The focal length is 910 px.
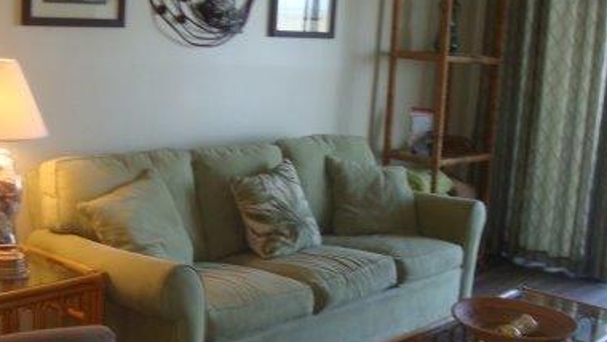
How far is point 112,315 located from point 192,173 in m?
0.90

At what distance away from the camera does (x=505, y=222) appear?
5.81 metres

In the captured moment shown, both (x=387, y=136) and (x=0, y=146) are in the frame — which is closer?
(x=0, y=146)

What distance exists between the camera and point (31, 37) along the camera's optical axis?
342 centimetres

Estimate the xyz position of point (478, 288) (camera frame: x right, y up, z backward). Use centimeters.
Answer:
(99, -67, -522)

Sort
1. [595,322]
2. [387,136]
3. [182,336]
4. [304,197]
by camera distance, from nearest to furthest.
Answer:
[182,336] → [595,322] → [304,197] → [387,136]

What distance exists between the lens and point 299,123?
476cm

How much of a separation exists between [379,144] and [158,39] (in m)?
1.86

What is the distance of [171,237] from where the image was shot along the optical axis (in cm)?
339

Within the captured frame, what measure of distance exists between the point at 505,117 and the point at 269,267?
8.54 ft

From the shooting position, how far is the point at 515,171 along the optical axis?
5.73 m

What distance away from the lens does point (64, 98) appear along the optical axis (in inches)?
141

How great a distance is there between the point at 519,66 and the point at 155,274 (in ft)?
11.2

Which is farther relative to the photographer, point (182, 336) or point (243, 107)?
point (243, 107)

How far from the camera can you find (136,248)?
320 centimetres

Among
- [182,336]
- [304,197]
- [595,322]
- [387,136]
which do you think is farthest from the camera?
[387,136]

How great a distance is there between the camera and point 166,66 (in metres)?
3.98

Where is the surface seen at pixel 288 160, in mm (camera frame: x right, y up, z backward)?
(-72, 48, -4224)

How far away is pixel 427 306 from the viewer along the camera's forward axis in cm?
421

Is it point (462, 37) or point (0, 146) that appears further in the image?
point (462, 37)

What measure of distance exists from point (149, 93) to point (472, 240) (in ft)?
5.57

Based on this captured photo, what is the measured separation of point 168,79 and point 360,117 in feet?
4.93

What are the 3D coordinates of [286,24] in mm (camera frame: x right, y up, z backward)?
(-85, 728, -4548)
